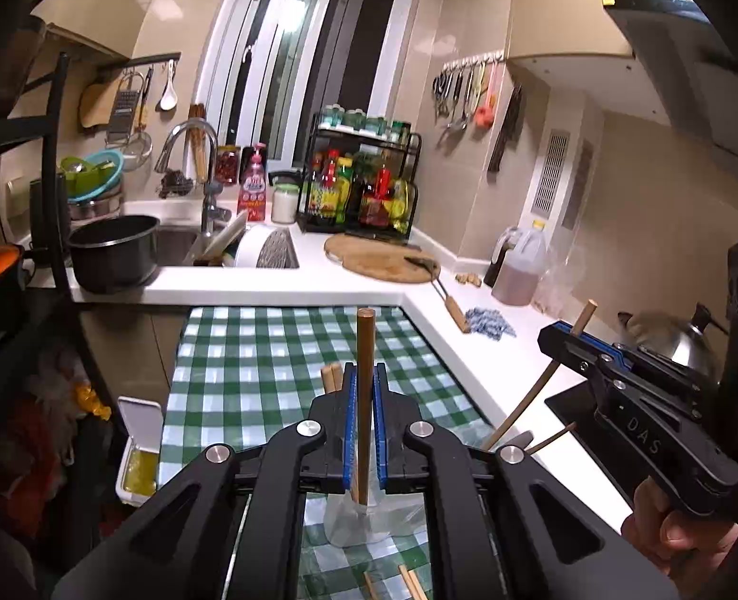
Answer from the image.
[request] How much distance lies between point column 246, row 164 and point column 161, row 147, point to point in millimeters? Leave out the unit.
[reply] 352
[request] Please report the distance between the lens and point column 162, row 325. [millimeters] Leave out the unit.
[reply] 532
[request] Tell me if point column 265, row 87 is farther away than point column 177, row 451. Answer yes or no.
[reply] yes
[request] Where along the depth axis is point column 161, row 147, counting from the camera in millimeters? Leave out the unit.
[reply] 755
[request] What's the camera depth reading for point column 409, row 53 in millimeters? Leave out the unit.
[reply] 876
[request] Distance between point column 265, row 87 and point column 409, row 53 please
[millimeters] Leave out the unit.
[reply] 599
